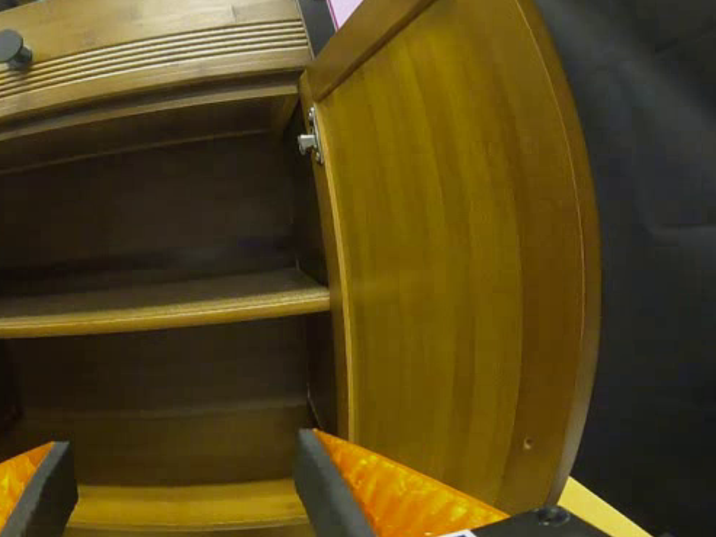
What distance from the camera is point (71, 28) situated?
38.5cm

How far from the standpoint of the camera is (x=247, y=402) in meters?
0.905

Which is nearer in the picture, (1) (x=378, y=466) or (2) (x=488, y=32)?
(1) (x=378, y=466)

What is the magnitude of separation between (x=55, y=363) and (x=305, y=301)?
2.035 feet

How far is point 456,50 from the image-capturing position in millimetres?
220

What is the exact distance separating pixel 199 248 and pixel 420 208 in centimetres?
60.8

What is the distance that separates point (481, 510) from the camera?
0.345 ft

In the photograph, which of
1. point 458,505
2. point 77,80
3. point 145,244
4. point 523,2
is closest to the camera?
point 458,505

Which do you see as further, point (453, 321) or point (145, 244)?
point (145, 244)

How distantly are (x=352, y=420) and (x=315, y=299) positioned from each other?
0.521 ft

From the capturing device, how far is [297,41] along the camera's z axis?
47.2 cm

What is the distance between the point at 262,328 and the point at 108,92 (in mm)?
597

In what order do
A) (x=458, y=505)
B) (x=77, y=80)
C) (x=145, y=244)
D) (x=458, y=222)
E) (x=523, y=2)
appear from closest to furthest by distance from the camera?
(x=458, y=505)
(x=523, y=2)
(x=458, y=222)
(x=77, y=80)
(x=145, y=244)

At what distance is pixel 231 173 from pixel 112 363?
48.9 centimetres

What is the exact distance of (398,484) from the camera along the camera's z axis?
0.121 metres

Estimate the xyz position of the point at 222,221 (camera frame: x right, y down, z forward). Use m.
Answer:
(-0.245, -0.099, 0.823)

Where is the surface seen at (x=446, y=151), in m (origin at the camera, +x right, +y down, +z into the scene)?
(0.055, -0.073, 0.262)

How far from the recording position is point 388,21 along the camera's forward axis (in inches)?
10.65

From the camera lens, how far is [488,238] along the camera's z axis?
0.237 m

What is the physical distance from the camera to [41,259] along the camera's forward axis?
715mm

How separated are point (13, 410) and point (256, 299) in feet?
2.230

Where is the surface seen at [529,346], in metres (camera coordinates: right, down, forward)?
(0.084, 0.040, 0.210)

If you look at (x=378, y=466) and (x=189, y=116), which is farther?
(x=189, y=116)
